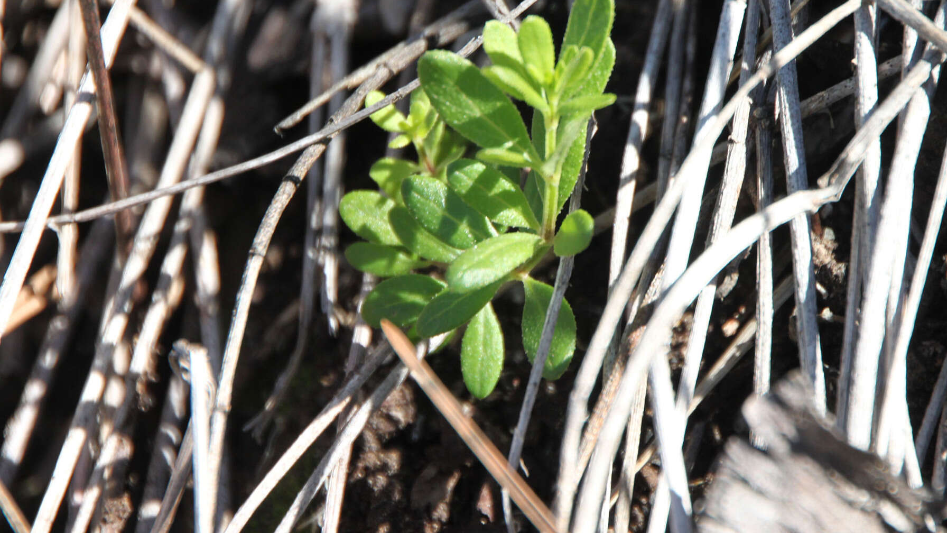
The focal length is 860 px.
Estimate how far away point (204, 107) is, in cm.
15.8
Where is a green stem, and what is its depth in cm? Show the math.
Pixel: (550, 183)
Opposite edges: (548, 240), (553, 116)
Apparent span = √((553 − 548)² + (240 − 116)²) = 124 px
Actual span ≈ 1.7 cm
Distance = focal length × actual span / apparent span = 860 × 1.7 / 124 = 11.8 cm
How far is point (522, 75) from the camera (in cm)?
11.0
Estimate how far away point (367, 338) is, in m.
0.129
